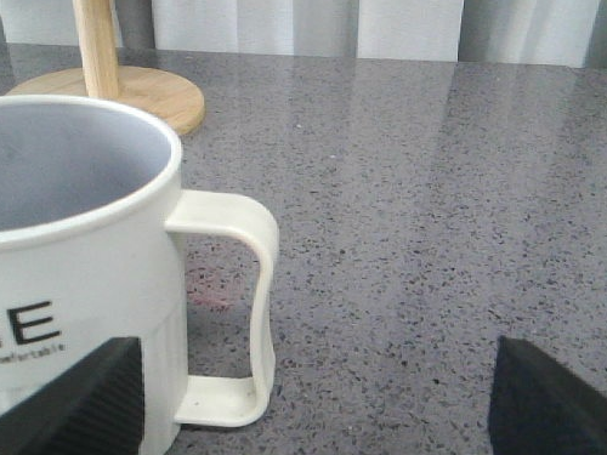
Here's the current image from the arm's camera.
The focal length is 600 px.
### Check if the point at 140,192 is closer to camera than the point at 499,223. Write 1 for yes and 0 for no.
1

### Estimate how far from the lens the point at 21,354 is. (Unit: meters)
Approximately 0.136 metres.

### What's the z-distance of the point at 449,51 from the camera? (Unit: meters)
Approximately 0.552 metres.

